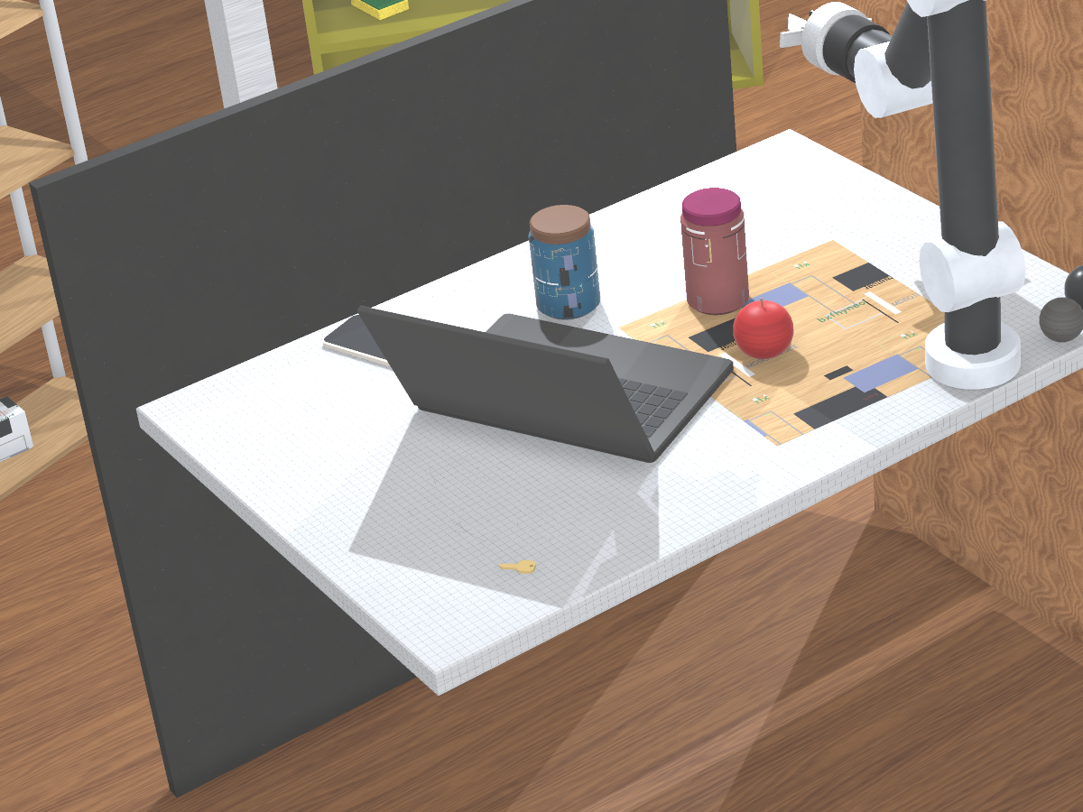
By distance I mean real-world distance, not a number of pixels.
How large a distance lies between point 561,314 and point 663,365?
175mm

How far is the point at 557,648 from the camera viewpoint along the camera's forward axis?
3.663 meters

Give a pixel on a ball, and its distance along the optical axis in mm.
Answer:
(1061,319), 2902 mm

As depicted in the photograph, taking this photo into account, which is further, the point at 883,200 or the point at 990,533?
the point at 990,533

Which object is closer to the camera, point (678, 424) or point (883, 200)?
point (678, 424)

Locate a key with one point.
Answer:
(521, 567)

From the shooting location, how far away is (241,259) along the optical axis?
10.425 feet

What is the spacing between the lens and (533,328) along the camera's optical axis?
304.7cm

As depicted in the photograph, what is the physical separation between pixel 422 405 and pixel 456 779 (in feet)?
2.347

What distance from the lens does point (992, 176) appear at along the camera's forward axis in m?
2.772

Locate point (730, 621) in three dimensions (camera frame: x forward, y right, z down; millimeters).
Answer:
(3676, 266, 302)

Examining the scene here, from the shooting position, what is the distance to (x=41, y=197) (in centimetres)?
298.3

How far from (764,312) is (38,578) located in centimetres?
145.8

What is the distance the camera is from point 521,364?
8.994 feet

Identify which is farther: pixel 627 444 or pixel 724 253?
pixel 724 253

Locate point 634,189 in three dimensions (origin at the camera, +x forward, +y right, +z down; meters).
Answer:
(3.499, 0.125, -0.290)

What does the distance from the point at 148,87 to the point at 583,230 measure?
248.2cm

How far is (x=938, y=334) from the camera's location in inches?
114.51

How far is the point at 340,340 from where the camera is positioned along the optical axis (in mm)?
3075
